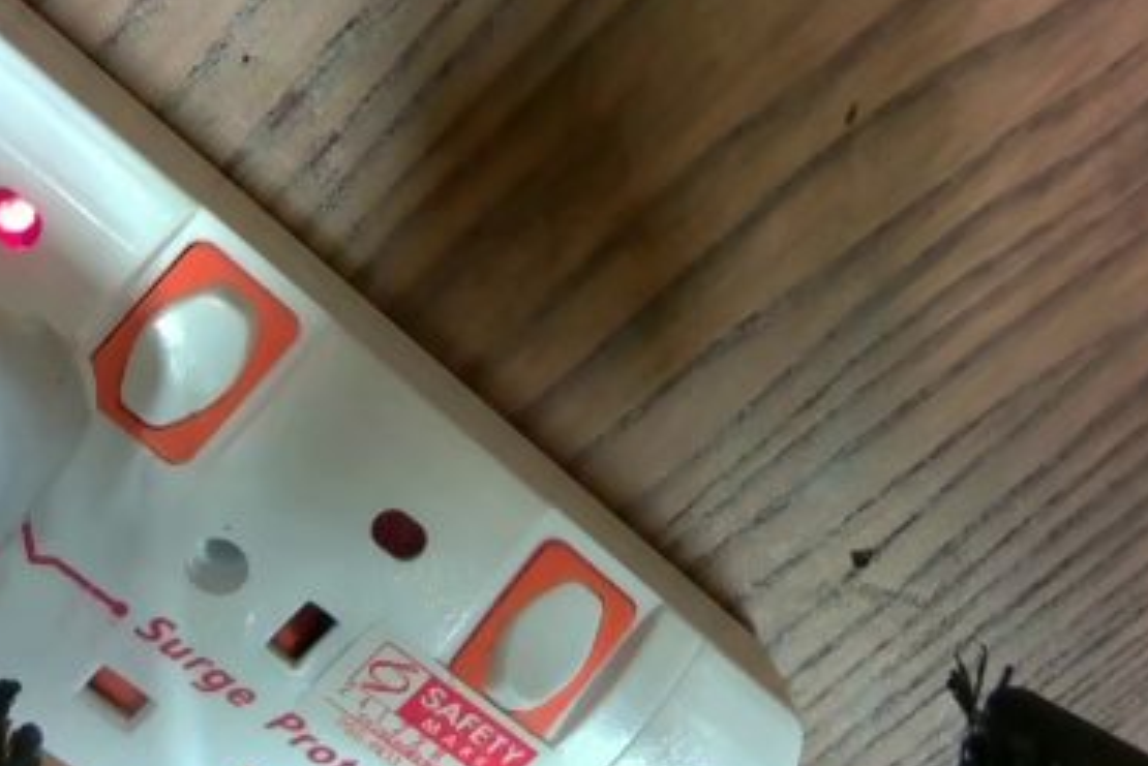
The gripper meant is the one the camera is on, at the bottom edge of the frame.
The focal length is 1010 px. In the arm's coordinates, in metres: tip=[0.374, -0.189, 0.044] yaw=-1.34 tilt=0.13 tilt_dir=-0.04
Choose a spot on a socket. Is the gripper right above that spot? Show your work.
Socket: at (324, 448)
Spot straight below the gripper: (477, 596)
Error right in the picture ~ -0.017 m
Error up in the picture ~ 0.017 m
Picture right, in the arm's axes = (cos(yaw), sin(yaw)) = (cos(-1.34), sin(-1.34)) = (0.229, -0.973)
Picture up, in the arm's axes = (-sin(yaw), cos(yaw)) = (0.973, 0.229)
Move = error right * picture right + error up * picture up = -0.017 * (0.229, -0.973) + 0.017 * (0.973, 0.229) = (0.013, 0.020) m
New position = tip + move = (0.374, -0.189) + (0.013, 0.020) = (0.387, -0.169) m
Length of the move = sqrt(0.013**2 + 0.020**2) = 0.024 m
Lined up (within 0.02 m)? 0.024 >= 0.02, so no
